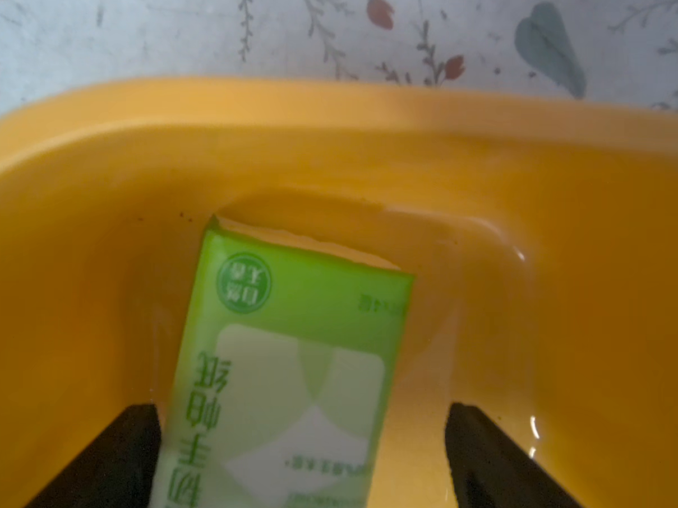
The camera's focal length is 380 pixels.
<question>i need the depth for the spot at pixel (66, 494)
No need to be exact. Don't use digits.</question>
<answer>seven centimetres</answer>
<question>Judge whether the spot at pixel (54, 60) lies more than 6 centimetres away from the camera.</question>
<answer>yes</answer>
<question>In terms of distance to the camera, which is greater: the spot at pixel (229, 497) or the spot at pixel (364, 47)?</question>
<answer>the spot at pixel (364, 47)</answer>
<question>Judging from the image, how far is the spot at pixel (66, 494) from the spot at pixel (229, 497)? No need to be exact. Don't use digits.</question>
<answer>three centimetres</answer>
